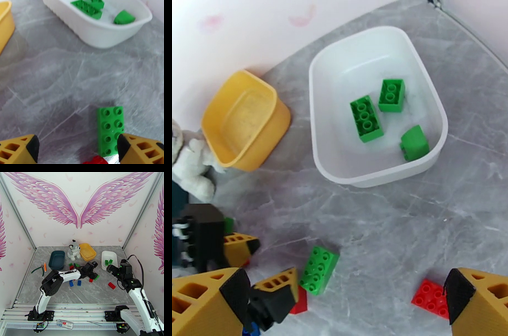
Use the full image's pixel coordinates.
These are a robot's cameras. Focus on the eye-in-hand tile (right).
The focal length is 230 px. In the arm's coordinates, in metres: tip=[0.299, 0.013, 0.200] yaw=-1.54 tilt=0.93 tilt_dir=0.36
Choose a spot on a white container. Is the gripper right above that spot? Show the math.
White container: pixel (373, 177)
Spot straight below the gripper: (411, 265)
Gap right in the picture: about -0.025 m
Gap up in the picture: about 0.095 m
Picture right, in the arm's axes = (cos(yaw), sin(yaw)) = (cos(-1.54), sin(-1.54)) = (0.031, -1.000)
Picture up, in the arm's axes = (-sin(yaw), cos(yaw)) = (1.000, 0.031)
Move = gap right * picture right + gap up * picture up = -0.025 * (0.031, -1.000) + 0.095 * (1.000, 0.031) = (0.094, 0.028) m
Goal = tip + move = (0.299, 0.013) + (0.094, 0.028) = (0.393, 0.041) m
Distance to move = sqrt(0.094^2 + 0.028^2) = 0.098 m
Lined up (within 0.02 m)? 0.098 >= 0.02, so no
